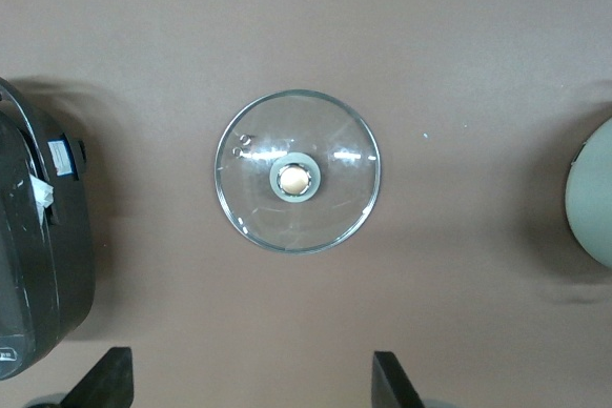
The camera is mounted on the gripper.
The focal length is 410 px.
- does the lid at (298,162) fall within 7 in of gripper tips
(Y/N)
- N
